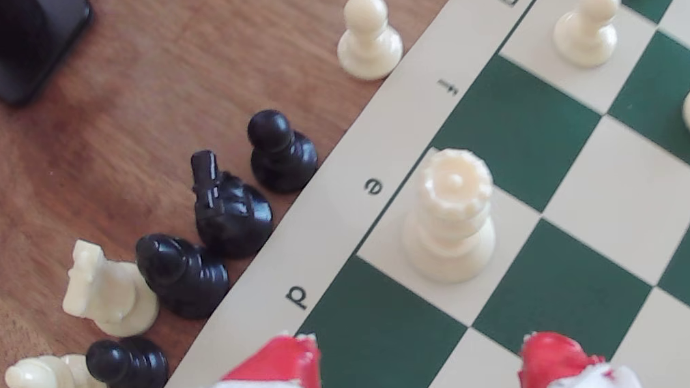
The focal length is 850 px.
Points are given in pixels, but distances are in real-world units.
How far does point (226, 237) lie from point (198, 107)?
50 millimetres

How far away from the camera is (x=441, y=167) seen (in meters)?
0.191

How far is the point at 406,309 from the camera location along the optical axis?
226 mm

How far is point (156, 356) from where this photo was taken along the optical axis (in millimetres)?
222

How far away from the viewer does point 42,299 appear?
0.236m

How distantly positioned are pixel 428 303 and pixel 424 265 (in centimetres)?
1.0

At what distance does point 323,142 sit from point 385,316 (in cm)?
5.5

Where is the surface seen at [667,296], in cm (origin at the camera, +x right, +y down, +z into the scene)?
(8.9, 2.9, 22.0)

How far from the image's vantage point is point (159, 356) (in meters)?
0.224

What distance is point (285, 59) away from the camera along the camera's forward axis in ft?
0.836

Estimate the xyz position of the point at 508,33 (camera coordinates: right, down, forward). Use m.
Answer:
(0.049, -0.049, 0.251)

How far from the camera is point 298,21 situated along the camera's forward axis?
259 mm

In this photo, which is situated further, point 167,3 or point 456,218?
point 167,3

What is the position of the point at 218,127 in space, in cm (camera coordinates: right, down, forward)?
(-3.8, -2.0, 24.9)

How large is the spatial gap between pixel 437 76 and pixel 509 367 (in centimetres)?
8.8

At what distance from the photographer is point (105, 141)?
0.824 ft

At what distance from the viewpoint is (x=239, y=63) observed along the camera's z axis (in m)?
0.256

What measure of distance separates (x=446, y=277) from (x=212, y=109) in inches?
3.42

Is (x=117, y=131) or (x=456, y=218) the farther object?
(x=117, y=131)

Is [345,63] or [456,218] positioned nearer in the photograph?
[456,218]

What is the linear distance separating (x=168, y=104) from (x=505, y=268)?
113mm
